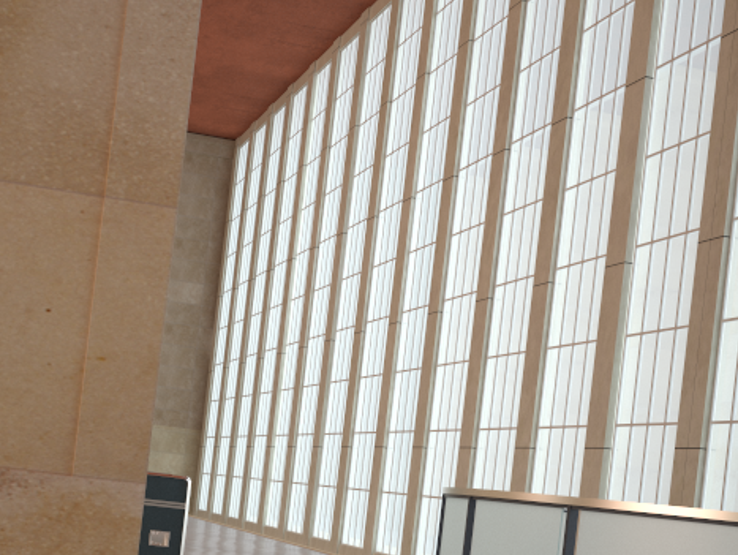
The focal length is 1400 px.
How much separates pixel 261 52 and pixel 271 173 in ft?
22.1

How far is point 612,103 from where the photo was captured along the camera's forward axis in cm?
2893

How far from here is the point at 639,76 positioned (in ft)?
90.8

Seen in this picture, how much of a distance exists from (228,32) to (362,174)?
9197 mm

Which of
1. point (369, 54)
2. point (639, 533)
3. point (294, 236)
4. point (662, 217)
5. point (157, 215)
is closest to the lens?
point (157, 215)

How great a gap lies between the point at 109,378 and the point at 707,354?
50.0ft

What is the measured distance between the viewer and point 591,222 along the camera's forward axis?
94.7 ft

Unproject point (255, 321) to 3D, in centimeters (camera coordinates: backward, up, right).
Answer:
(-5753, -181, -467)

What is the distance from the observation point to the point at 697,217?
24.9m

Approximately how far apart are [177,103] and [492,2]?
26851 mm

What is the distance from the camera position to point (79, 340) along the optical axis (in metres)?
10.2

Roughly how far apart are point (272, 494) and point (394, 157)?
14.5 meters

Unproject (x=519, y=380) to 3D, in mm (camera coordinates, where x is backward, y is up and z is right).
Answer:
(-30978, -2265, 3289)

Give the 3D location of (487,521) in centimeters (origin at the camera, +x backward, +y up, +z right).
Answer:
(-1533, -267, 131)

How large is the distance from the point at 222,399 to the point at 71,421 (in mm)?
51275

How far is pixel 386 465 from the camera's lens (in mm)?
38679

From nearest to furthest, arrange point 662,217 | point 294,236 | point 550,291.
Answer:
point 662,217 < point 550,291 < point 294,236

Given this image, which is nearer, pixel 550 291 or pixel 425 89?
pixel 550 291

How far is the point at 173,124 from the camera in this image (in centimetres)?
1060

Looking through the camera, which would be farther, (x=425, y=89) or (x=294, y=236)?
(x=294, y=236)

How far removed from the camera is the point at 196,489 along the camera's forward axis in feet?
209

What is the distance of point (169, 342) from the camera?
212ft

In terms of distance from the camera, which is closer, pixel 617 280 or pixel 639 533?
pixel 639 533
